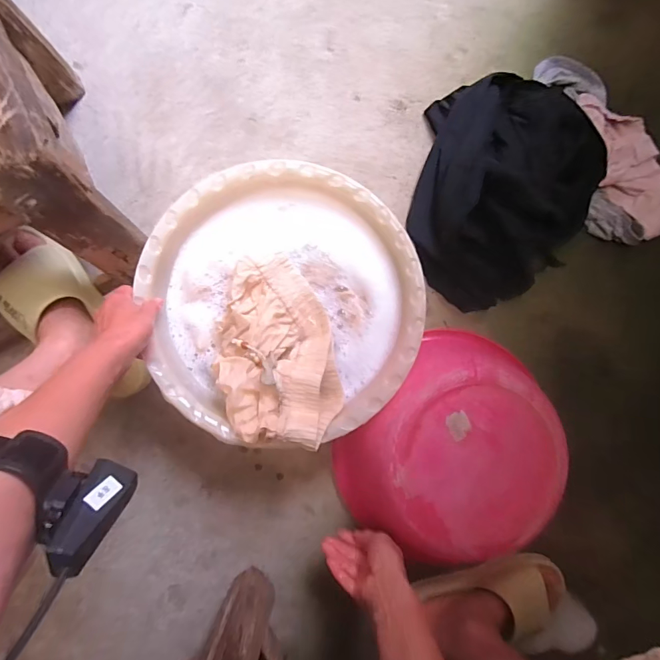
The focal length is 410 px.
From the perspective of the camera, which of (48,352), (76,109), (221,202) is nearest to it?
(48,352)

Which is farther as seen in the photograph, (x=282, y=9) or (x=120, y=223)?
(x=282, y=9)

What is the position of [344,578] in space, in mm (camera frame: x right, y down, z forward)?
(18, 313, 516)

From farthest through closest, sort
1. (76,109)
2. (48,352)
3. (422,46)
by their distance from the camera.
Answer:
1. (422,46)
2. (76,109)
3. (48,352)

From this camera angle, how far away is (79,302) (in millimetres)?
501

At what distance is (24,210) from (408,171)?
1.737 ft

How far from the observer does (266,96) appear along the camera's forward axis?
0.666m

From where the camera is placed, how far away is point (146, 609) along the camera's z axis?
0.588 meters

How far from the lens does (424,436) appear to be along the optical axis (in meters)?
0.511

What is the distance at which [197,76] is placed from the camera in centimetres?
65.8

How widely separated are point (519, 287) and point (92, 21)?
800mm

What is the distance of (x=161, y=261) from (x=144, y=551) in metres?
0.424

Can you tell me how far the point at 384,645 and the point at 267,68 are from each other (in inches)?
31.43

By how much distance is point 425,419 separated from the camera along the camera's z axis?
1.683ft

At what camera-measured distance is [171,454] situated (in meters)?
0.611

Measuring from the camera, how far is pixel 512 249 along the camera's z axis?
60.8 cm

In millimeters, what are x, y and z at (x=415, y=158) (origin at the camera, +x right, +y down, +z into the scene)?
(141, -283, 677)

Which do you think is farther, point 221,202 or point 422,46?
point 422,46

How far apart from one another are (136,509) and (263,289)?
1.242 ft

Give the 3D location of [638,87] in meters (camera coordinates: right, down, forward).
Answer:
(0.563, -0.443, 0.748)

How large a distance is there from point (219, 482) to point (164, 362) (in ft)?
0.730

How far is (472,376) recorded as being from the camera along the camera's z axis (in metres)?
0.527

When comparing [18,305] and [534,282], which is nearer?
[18,305]
